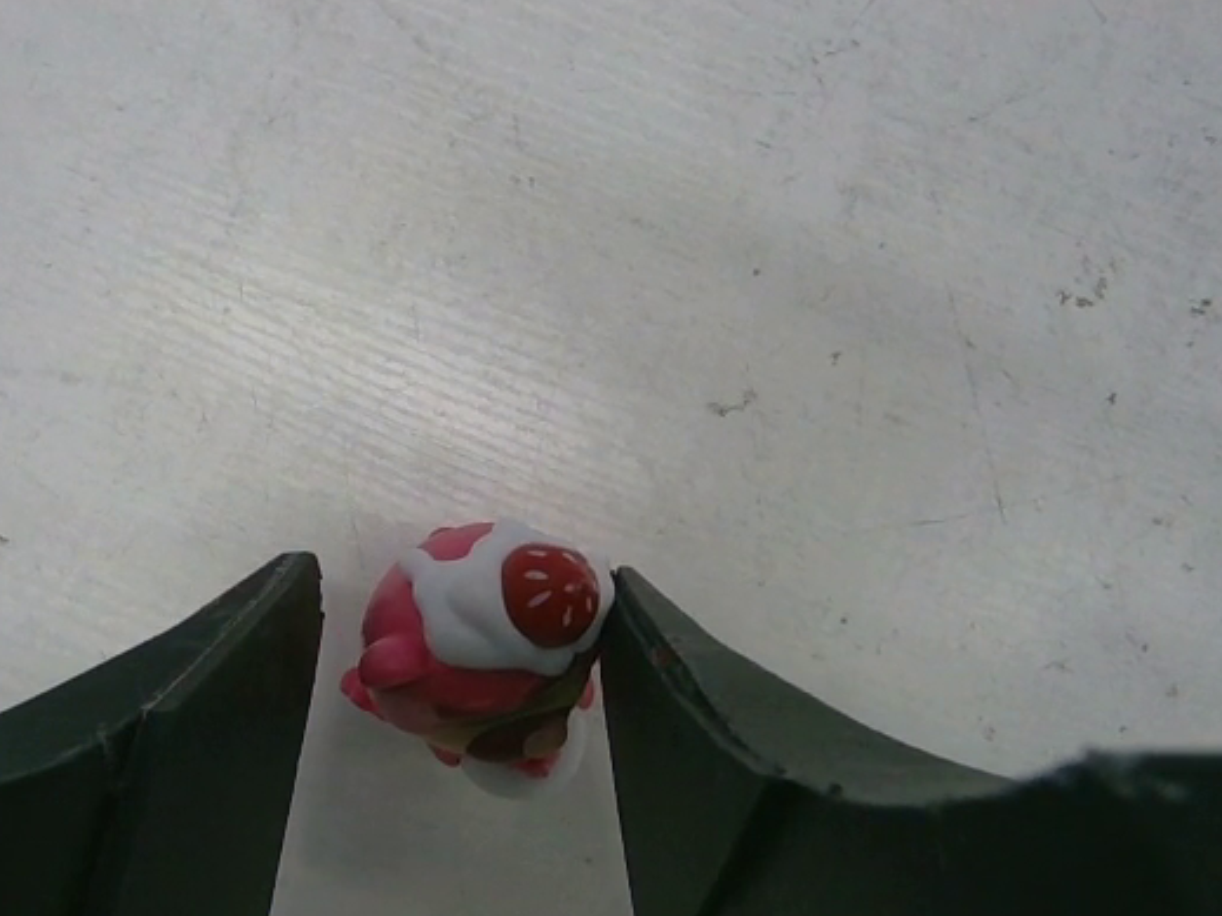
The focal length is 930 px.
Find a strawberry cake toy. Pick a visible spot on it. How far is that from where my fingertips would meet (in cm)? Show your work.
Where the fingertips would meet: at (455, 583), depth ≈ 14.9 cm
Strawberry cake toy: at (483, 625), depth ≈ 11.7 cm
Forward = object depth - fingertip depth = 11.7 - 14.9 = -3.2 cm
Right of the fingertips ≈ 0.5 cm
Down from the fingertips ≈ 0.2 cm
Straight-line distance = √(forward² + right² + down²) = √((-3.2)² + 0.5² + 0.2²) = 3.2 cm
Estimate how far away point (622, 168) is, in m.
0.184
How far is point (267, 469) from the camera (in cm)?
17.5
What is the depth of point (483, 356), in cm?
17.9
